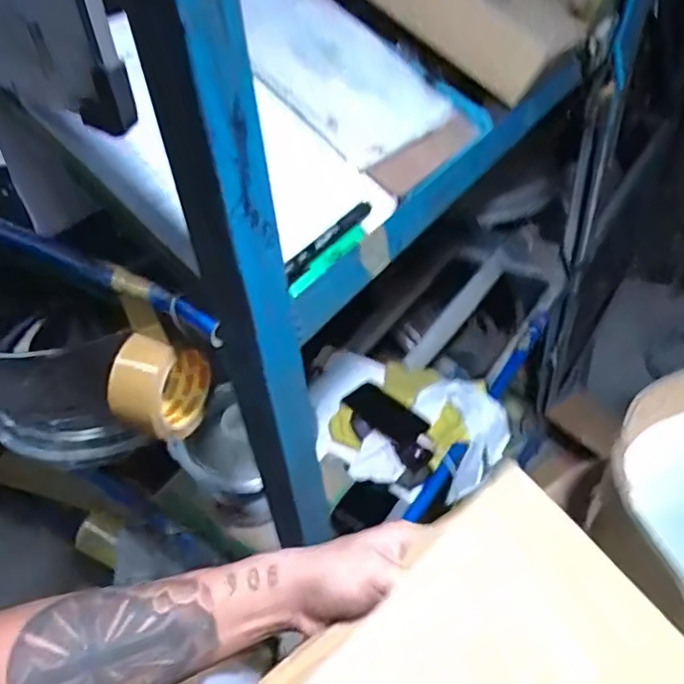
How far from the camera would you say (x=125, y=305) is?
1.842 feet

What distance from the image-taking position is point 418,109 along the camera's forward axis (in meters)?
0.867

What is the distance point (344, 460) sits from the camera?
103.5 cm

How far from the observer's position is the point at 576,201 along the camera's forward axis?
1368 millimetres

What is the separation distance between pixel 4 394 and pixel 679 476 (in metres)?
1.072

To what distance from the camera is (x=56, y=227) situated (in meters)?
0.745

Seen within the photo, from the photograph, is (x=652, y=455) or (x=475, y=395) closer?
(x=652, y=455)

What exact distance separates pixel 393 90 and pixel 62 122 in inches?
19.80

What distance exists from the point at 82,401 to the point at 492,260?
103.2 centimetres

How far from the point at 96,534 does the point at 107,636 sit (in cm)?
129.7

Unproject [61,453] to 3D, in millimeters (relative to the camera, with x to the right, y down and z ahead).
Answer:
(-533, 212, 1146)

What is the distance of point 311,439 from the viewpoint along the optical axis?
566 millimetres

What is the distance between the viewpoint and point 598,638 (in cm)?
46.8

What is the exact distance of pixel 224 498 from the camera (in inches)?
34.09

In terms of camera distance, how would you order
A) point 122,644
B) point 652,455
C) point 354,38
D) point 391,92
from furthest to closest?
point 391,92, point 354,38, point 652,455, point 122,644

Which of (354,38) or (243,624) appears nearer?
(243,624)

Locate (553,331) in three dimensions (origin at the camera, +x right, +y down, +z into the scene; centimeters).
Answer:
(56.8, -2.8, 162.2)

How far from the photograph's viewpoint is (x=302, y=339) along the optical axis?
50.6 centimetres

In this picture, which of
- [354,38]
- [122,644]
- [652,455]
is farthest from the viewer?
[354,38]

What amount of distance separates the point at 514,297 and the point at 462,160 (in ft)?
3.580

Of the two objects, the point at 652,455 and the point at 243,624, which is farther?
the point at 652,455

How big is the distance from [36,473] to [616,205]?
1.896 metres

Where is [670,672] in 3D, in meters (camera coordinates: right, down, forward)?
(0.252, 0.254, 0.463)
